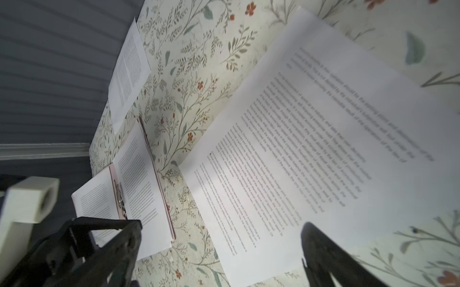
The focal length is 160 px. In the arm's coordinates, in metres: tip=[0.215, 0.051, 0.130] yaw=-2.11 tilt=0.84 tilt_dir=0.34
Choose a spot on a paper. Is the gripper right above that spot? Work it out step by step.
Paper: at (329, 144)
Going straight down, the gripper lands at: (289, 188)
Offset right in the picture ≈ 0.041 m
Offset up in the picture ≈ 0.049 m
Picture right, in the arm's axes = (cos(yaw), sin(yaw)) = (cos(-2.11), sin(-2.11)) = (-0.513, -0.858)
Picture up, in the arm's axes = (-sin(yaw), cos(yaw)) = (0.858, -0.513)
Move = offset right × picture right + offset up × picture up = 0.041 × (-0.513, -0.858) + 0.049 × (0.858, -0.513) = (0.021, -0.060) m
Goal = tip + move = (0.215, 0.051) + (0.021, -0.060) = (0.236, -0.009) m
Distance to move = √(0.021² + (-0.060)²) = 0.064 m
Lined up (within 0.02 m)? 0.064 ≥ 0.02, so no
